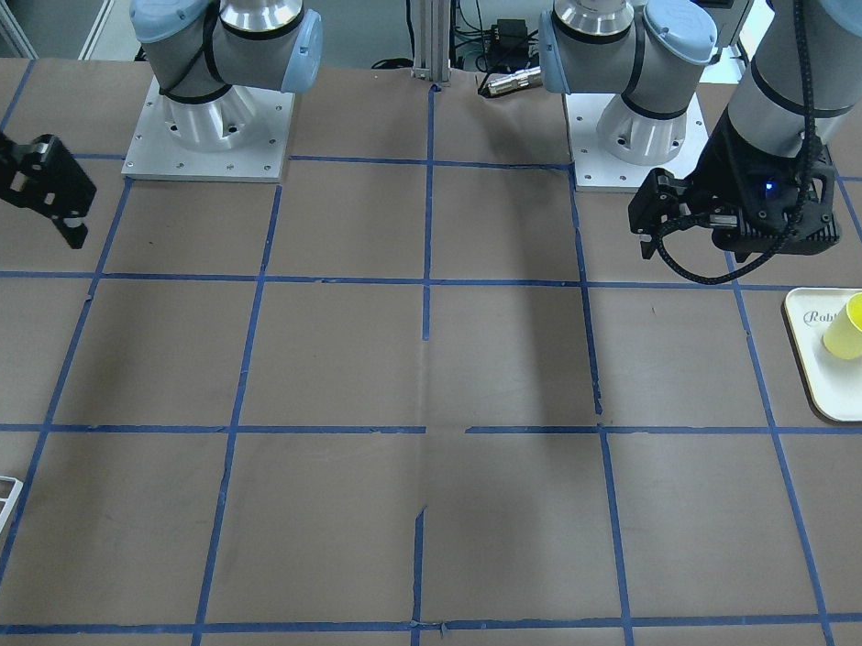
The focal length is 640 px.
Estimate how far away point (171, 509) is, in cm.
78.7
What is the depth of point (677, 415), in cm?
87.8
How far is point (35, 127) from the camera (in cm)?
109.0
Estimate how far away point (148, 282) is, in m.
0.946
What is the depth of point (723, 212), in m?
0.533
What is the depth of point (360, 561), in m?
0.768
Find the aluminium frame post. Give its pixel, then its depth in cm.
(431, 49), 113.7 cm
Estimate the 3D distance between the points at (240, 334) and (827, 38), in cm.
78.5
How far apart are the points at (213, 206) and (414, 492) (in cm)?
57.6
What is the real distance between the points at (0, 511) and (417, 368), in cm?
53.3
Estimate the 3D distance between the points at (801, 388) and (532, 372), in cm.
38.3
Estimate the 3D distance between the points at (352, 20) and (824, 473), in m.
2.183
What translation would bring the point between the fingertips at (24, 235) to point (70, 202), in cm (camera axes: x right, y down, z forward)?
7.2, -1.6, -5.4
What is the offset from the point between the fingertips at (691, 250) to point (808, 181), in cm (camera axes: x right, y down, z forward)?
6.8, -4.6, -8.6
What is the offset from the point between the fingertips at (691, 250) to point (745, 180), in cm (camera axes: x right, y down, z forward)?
-1.7, -2.8, -16.5
